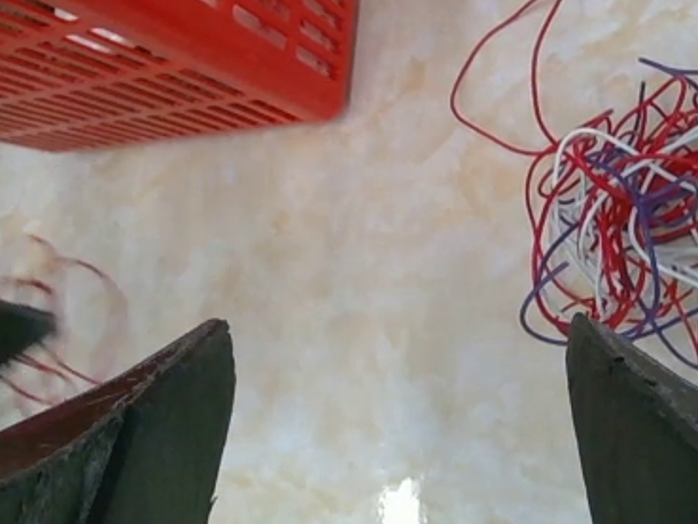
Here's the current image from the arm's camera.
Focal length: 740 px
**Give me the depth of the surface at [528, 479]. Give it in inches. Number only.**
12.8

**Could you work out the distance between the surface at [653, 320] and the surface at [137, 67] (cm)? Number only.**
24.8

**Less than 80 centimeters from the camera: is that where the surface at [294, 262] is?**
Yes

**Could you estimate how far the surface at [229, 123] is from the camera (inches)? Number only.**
16.9

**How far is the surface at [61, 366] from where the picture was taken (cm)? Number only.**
51.7

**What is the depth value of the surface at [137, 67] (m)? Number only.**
0.334

